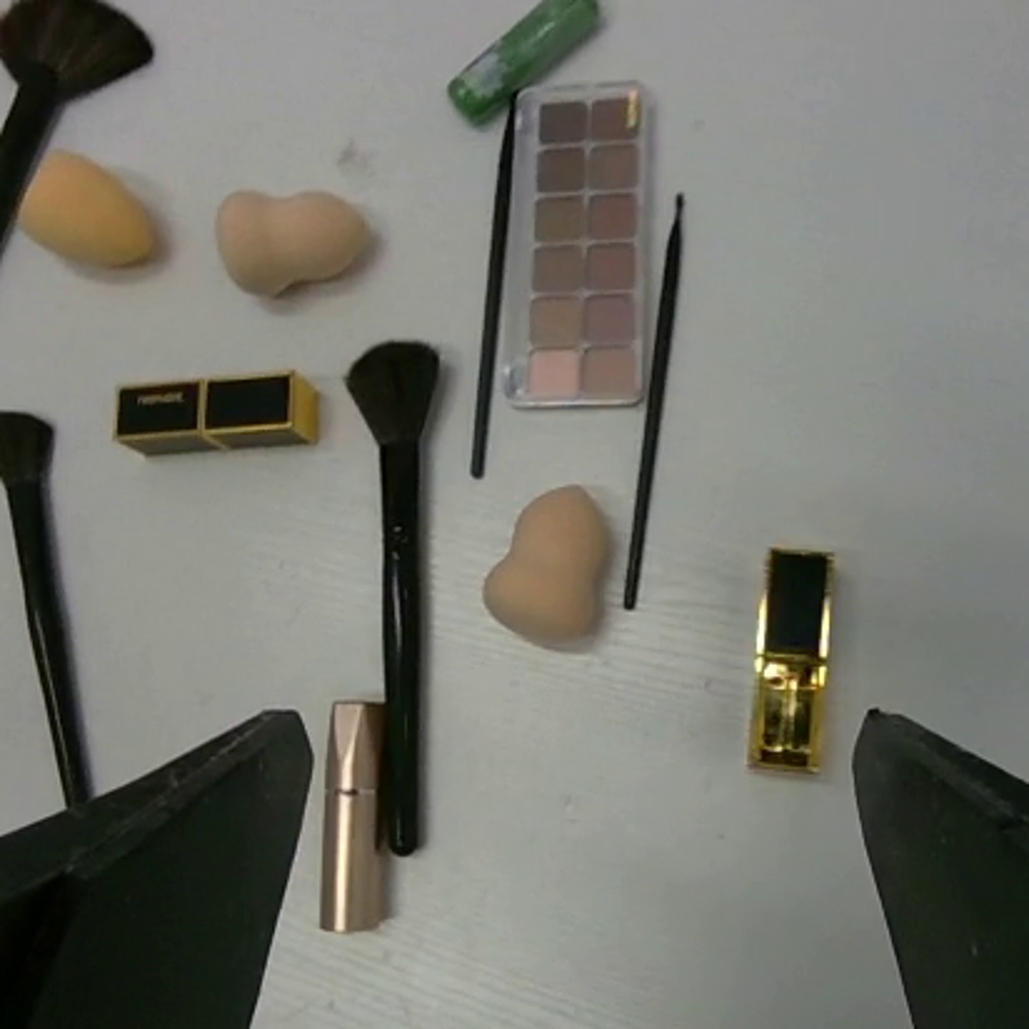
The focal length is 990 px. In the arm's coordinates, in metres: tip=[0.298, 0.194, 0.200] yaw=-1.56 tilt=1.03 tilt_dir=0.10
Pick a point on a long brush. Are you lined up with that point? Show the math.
Long brush: pixel (398, 575)
Spot straight below the gripper: (667, 750)
Gap right in the image ≈ -0.096 m
Gap up in the image ≈ 0.064 m
Image right, in the arm's axes = (cos(yaw), sin(yaw)) = (cos(-1.56), sin(-1.56)) = (0.011, -1.000)
Image up, in the arm's axes = (-sin(yaw), cos(yaw)) = (1.000, 0.011)
Move = gap right * image right + gap up * image up = -0.096 * (0.011, -1.000) + 0.064 * (1.000, 0.011) = (0.063, 0.097) m
Goal = tip + move = (0.298, 0.194) + (0.063, 0.097) = (0.361, 0.291) m
Distance to move = sqrt(0.063^2 + 0.097^2) = 0.116 m
Lined up (within 0.02 m)? 0.116 >= 0.02, so no
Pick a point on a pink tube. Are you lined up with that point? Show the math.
Pink tube: pixel (353, 810)
Spot straight below the gripper: (667, 750)
Gap right in the image ≈ -0.109 m
Gap up in the image ≈ -0.021 m
Image right, in the arm's axes = (cos(yaw), sin(yaw)) = (cos(-1.56), sin(-1.56)) = (0.011, -1.000)
Image up, in the arm's axes = (-sin(yaw), cos(yaw)) = (1.000, 0.011)
Move = gap right * image right + gap up * image up = -0.109 * (0.011, -1.000) + (-0.021) * (1.000, 0.011) = (-0.022, 0.109) m
Goal = tip + move = (0.298, 0.194) + (-0.022, 0.109) = (0.276, 0.303) m
Distance to move = sqrt((-0.022)^2 + 0.109^2) = 0.111 m
Lined up (within 0.02 m)? 0.111 >= 0.02, so no
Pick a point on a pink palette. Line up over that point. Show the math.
Pink palette: pixel (580, 243)
Spot straight below the gripper: (667, 750)
Gap right in the image ≈ -0.030 m
Gap up in the image ≈ 0.193 m
Image right, in the arm's axes = (cos(yaw), sin(yaw)) = (cos(-1.56), sin(-1.56)) = (0.011, -1.000)
Image up, in the arm's axes = (-sin(yaw), cos(yaw)) = (1.000, 0.011)
Move = gap right * image right + gap up * image up = -0.030 * (0.011, -1.000) + 0.193 * (1.000, 0.011) = (0.193, 0.032) m
Goal = tip + move = (0.298, 0.194) + (0.193, 0.032) = (0.491, 0.226) m
Distance to move = sqrt(0.193^2 + 0.032^2) = 0.196 m
Lined up to begin with (within 0.02 m)? 0.196 >= 0.02, so no
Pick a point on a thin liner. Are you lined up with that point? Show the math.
Thin liner: pixel (653, 403)
Spot straight below the gripper: (667, 750)
Gap right in the image ≈ -0.004 m
Gap up in the image ≈ 0.128 m
Image right, in the arm's axes = (cos(yaw), sin(yaw)) = (cos(-1.56), sin(-1.56)) = (0.011, -1.000)
Image up, in the arm's axes = (-sin(yaw), cos(yaw)) = (1.000, 0.011)
Move = gap right * image right + gap up * image up = -0.004 * (0.011, -1.000) + 0.128 * (1.000, 0.011) = (0.128, 0.005) m
Goal = tip + move = (0.298, 0.194) + (0.128, 0.005) = (0.426, 0.199) m
Distance to move = sqrt(0.128^2 + 0.005^2) = 0.128 m
Lined up (within 0.02 m)? 0.128 >= 0.02, so no
